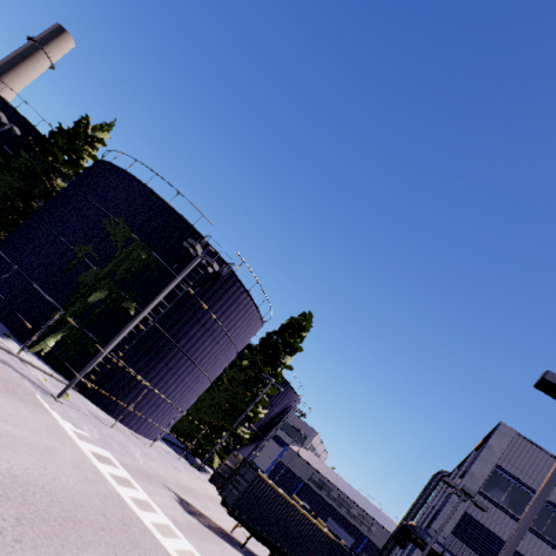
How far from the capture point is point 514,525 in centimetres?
2273

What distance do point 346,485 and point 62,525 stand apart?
240 feet

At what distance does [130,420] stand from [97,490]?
14.2m

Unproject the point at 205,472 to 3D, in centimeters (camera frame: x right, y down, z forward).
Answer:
(-662, 1788, 3854)

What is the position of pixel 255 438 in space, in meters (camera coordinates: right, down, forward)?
(-2.54, 17.84, 47.04)

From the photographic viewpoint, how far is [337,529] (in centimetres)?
6609

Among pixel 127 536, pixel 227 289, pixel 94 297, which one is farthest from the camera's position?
pixel 227 289

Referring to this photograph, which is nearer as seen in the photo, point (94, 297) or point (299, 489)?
point (94, 297)

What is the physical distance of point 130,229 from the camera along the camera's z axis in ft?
92.1

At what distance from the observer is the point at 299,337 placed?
44.2 metres

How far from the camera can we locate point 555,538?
72.8 ft

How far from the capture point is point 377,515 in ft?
224

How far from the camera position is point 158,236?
28278 mm

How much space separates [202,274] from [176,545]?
668 inches

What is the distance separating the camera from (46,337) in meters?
25.4

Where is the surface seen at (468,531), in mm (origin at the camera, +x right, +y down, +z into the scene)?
(10422, 13948, 22924)

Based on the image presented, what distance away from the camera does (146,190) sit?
2917 centimetres

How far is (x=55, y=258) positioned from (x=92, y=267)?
2.44 metres

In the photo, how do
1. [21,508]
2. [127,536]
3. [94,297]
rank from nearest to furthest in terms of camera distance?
[21,508] < [127,536] < [94,297]

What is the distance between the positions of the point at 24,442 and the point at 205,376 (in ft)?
63.1

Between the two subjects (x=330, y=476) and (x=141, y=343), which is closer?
(x=141, y=343)

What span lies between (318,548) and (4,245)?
27.7 meters
